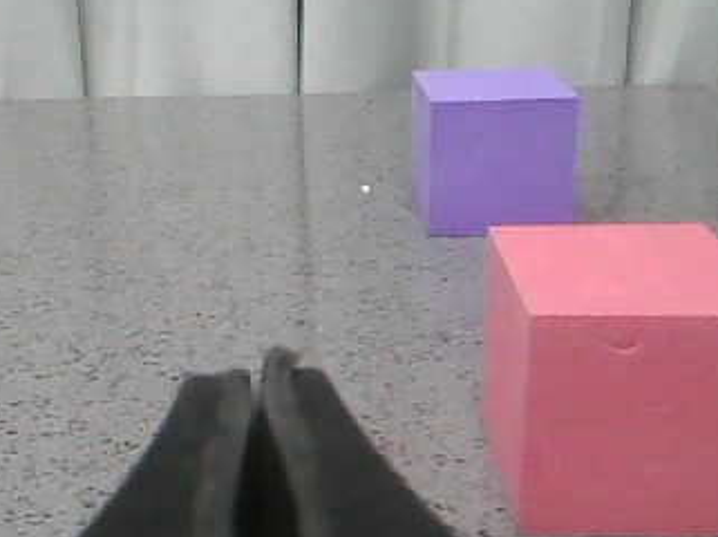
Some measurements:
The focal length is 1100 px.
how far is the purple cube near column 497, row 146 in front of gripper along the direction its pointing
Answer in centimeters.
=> 33 cm.
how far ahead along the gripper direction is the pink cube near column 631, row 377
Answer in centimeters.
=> 13 cm.
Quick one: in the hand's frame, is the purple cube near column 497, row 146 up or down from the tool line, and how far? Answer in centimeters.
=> 7 cm down.
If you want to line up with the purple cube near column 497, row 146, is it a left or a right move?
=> Right.
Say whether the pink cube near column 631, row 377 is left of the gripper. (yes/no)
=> No.
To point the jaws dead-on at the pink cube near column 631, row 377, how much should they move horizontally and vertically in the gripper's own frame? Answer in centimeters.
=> 9 cm right; 6 cm down.
